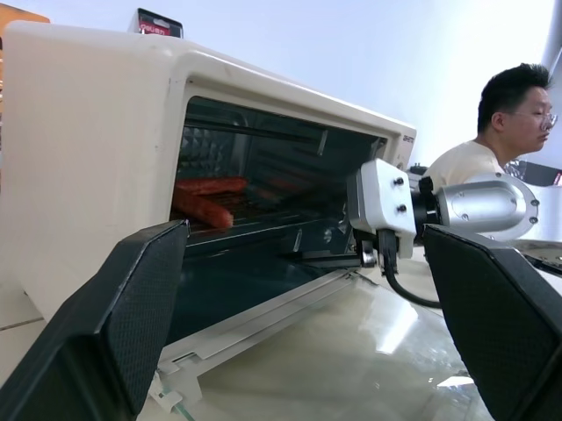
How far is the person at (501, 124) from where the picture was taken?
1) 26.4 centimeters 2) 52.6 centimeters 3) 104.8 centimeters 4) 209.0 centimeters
3
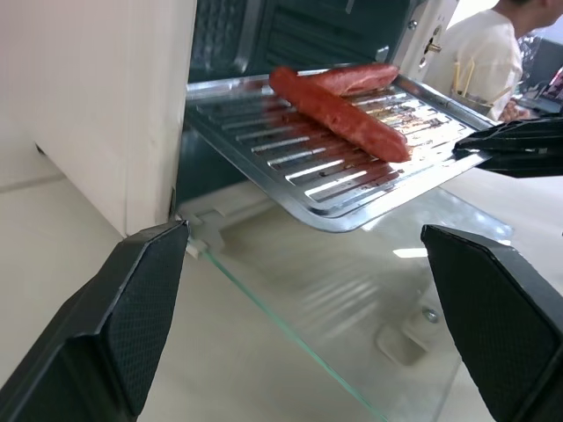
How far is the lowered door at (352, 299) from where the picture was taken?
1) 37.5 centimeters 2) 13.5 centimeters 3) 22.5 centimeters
3
